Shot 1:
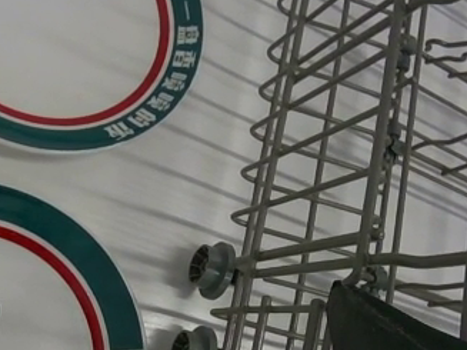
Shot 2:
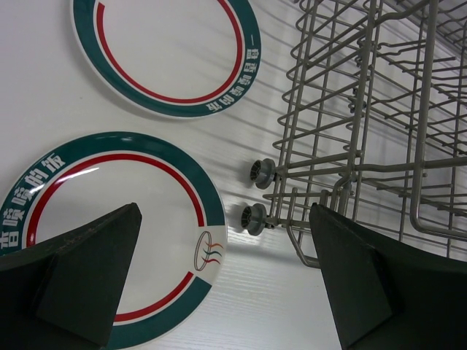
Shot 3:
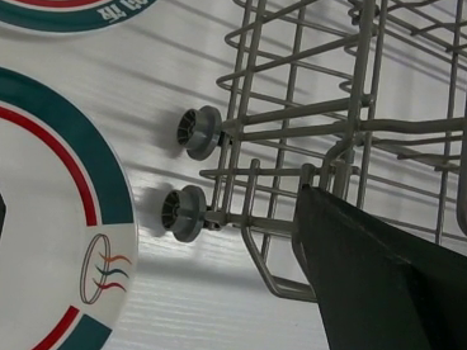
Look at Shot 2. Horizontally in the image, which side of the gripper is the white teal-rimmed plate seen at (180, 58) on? Left
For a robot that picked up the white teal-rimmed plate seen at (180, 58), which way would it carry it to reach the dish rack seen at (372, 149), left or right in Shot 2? Right
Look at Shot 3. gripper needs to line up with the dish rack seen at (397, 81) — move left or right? Right
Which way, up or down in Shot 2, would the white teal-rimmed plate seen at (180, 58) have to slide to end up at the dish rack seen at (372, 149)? Down
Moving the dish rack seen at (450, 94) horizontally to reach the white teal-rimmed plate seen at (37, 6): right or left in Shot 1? Left
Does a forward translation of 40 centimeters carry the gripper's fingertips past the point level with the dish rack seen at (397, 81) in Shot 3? Yep
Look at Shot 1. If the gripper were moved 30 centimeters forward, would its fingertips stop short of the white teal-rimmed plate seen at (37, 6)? Nope
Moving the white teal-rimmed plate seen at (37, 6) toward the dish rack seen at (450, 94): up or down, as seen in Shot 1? Down
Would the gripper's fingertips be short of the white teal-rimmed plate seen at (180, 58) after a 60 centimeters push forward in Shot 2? Nope
